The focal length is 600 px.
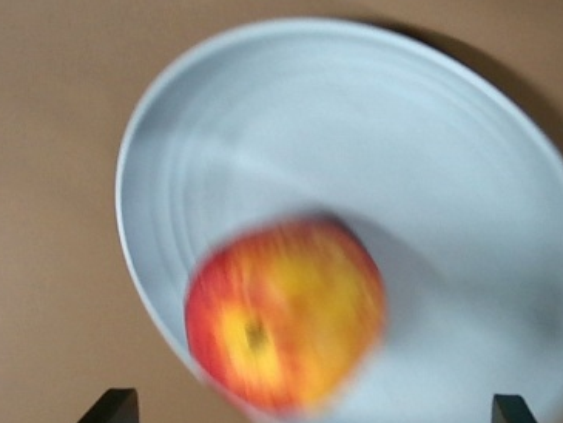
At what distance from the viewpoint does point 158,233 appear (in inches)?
10.95

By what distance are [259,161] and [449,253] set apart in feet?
0.28

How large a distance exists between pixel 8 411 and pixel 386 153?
36.7 cm

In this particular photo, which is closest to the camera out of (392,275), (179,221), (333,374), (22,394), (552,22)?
(552,22)

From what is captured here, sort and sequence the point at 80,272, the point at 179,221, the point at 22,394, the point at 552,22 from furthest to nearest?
1. the point at 22,394
2. the point at 80,272
3. the point at 179,221
4. the point at 552,22

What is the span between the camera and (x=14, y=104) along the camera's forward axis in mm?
306

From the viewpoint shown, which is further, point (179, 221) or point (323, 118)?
point (179, 221)

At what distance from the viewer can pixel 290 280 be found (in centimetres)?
20.3

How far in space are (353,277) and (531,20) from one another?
10.5 cm

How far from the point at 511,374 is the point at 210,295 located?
0.403 ft

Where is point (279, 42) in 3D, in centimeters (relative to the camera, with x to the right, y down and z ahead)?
(0.0, -5.9, 21.0)

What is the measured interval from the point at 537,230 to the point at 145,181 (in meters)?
0.16

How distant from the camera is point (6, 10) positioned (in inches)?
11.05

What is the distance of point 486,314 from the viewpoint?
23.1cm

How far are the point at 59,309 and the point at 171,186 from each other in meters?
0.15

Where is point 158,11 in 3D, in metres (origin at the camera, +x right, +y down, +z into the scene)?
(-0.049, -0.080, 0.246)

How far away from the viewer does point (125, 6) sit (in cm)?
25.2

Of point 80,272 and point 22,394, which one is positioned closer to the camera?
point 80,272

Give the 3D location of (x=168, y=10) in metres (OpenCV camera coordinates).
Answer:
(-0.044, -0.080, 0.244)

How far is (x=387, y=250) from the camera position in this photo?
0.24 meters

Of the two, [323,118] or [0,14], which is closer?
[323,118]

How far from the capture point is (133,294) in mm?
334

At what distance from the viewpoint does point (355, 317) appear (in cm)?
20.7
